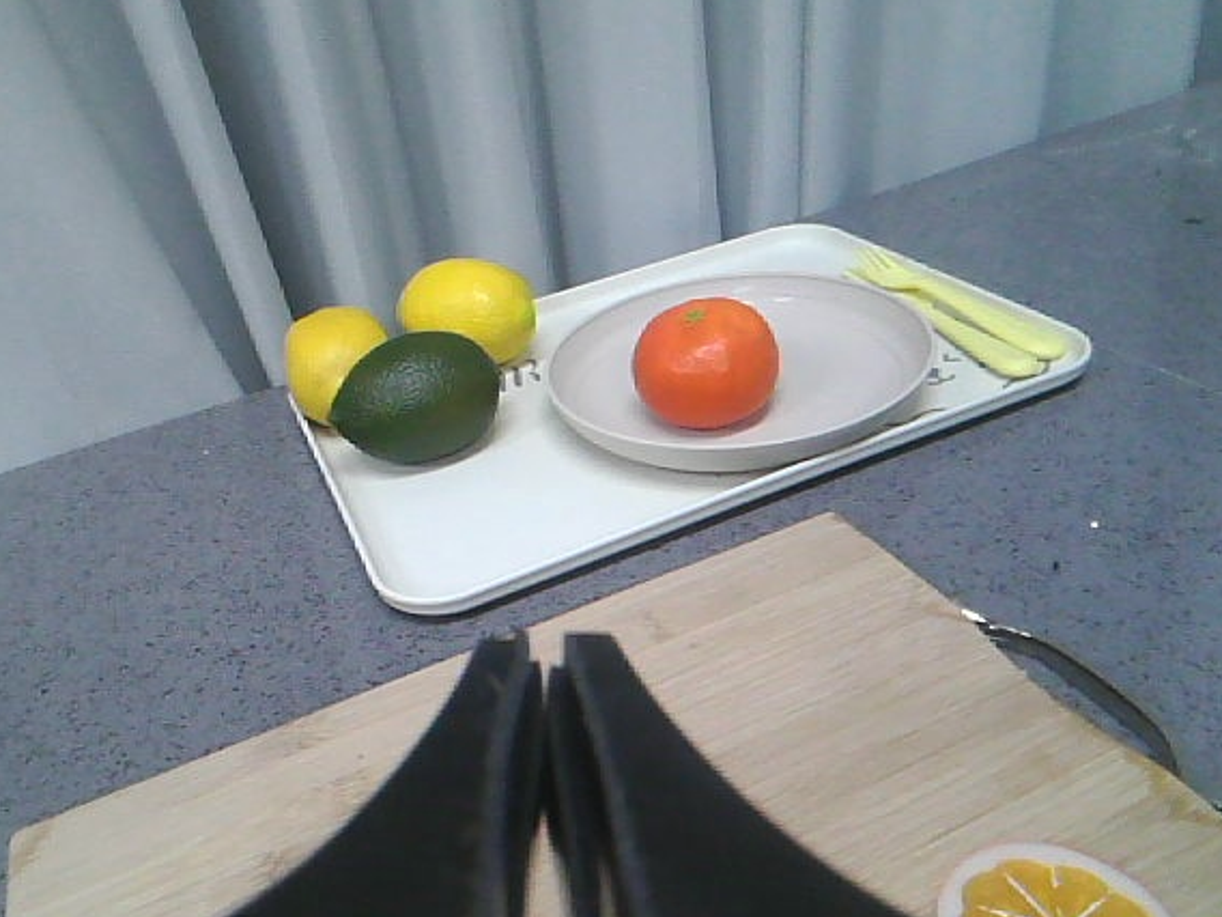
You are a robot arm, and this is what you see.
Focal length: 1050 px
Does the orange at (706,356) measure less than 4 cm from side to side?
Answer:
No
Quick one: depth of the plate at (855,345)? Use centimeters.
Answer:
It's 58.5 cm away.
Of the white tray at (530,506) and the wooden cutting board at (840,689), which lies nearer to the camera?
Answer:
The wooden cutting board is closer to the camera.
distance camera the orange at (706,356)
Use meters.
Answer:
Roughly 0.494 m.
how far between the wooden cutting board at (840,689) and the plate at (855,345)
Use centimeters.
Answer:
Roughly 27.6 cm.
